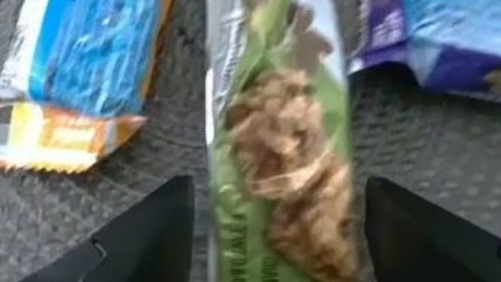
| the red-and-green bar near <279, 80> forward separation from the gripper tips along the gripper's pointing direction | 6 millimeters |
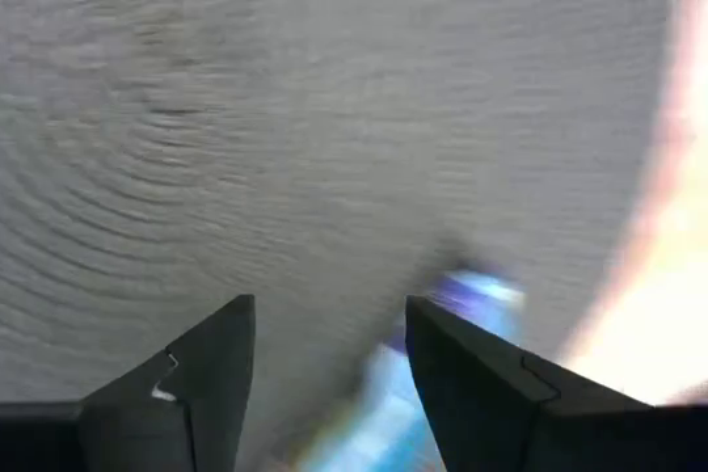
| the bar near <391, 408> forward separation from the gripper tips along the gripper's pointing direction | 28 millimeters |
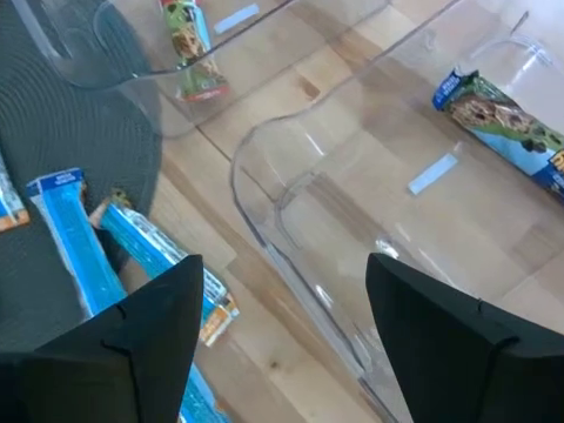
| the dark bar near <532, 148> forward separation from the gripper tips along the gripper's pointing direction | 149 millimeters |
